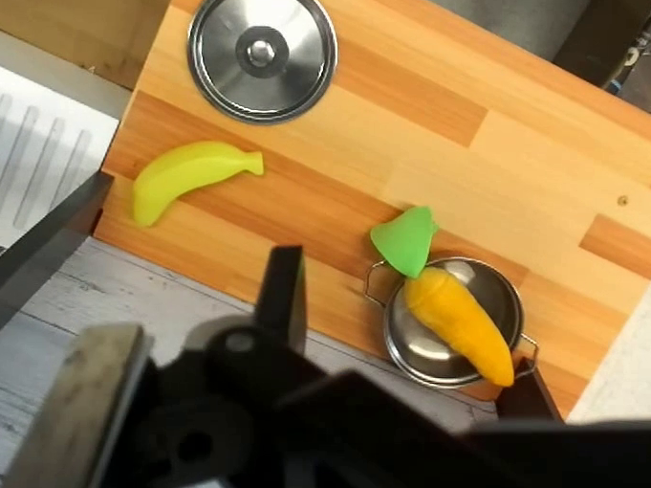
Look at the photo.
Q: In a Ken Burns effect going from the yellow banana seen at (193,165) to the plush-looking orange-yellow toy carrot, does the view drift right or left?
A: right
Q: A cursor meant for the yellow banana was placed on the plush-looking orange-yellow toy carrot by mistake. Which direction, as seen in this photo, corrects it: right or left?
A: left
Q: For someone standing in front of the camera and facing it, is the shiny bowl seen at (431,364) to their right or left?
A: left
